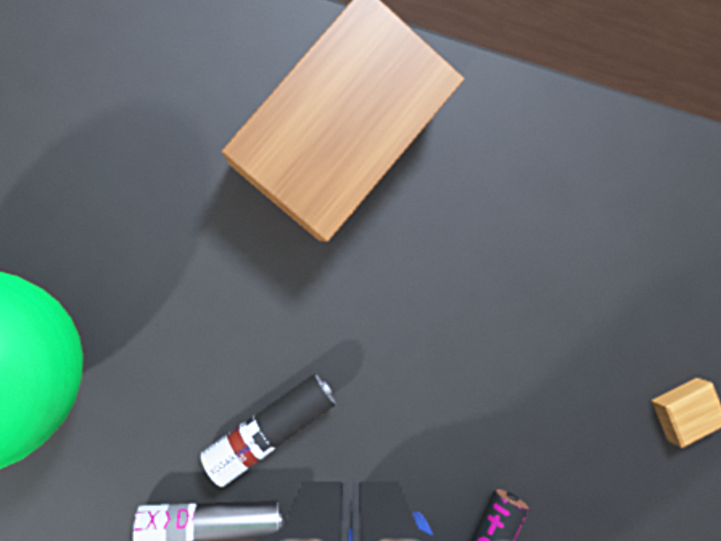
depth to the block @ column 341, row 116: 19.4 centimeters
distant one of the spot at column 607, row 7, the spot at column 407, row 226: the spot at column 607, row 7
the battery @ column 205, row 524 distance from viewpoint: 22.0 centimeters
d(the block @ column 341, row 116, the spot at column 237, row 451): 12.1 centimeters
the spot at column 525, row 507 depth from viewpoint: 23.8 centimeters
